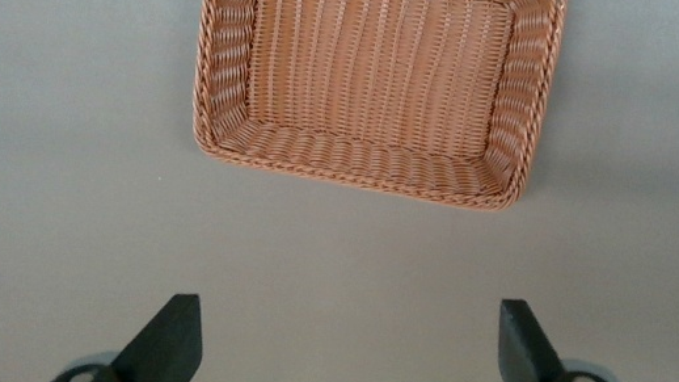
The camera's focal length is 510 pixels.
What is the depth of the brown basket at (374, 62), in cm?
49.7
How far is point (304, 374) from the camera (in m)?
0.64
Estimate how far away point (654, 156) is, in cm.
56.5
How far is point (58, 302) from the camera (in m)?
0.64
